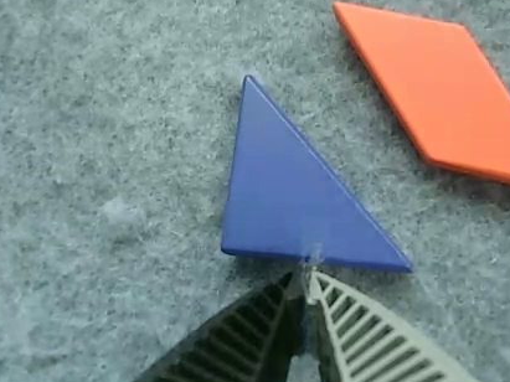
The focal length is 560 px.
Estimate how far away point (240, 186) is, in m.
0.136
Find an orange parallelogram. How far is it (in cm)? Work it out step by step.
Pixel: (448, 114)
Opposite edges: (404, 128), (493, 69)
Size in pixels = √((493 − 404)² + (128 − 69)²) = 107 px
Actual size ≈ 2.5 cm
Distance from the camera = focal length × actual size / size in pixels = 560 × 2.5 / 107 = 13.1 cm
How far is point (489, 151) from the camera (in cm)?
13.1
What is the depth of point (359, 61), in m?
0.148
